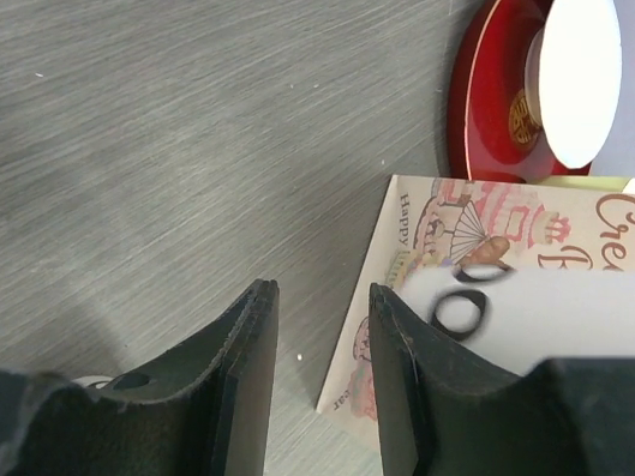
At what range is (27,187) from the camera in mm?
239

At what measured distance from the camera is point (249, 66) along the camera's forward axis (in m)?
0.305

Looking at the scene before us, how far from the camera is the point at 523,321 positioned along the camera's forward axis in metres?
0.258

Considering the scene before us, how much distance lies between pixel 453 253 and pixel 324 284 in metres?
0.103

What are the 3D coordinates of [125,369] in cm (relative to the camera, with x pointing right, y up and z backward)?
(-11.5, -7.9, -28.6)

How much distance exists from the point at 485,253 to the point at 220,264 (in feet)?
0.589

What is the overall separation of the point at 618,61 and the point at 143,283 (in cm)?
59.5

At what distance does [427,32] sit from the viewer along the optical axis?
1.332 ft

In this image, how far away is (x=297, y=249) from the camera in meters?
0.353

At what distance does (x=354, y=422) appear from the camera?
1.182 ft

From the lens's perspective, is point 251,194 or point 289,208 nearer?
point 251,194

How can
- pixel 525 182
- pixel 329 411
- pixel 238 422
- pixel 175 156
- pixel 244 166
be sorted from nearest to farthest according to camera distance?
pixel 238 422, pixel 175 156, pixel 244 166, pixel 329 411, pixel 525 182

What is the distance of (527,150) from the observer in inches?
21.10

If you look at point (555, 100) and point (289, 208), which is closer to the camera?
point (289, 208)

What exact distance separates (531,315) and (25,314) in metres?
0.271

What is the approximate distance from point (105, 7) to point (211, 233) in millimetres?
139

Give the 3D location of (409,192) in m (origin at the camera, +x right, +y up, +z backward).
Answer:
(0.076, 0.037, -0.385)

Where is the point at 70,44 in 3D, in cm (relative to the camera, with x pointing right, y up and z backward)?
(-12.6, 9.8, -24.1)

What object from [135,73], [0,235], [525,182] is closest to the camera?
[0,235]

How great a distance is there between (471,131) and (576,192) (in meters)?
0.187

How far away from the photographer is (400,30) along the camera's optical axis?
0.385m

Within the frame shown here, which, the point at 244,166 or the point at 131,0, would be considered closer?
the point at 131,0

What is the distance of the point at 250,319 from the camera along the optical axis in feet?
0.356
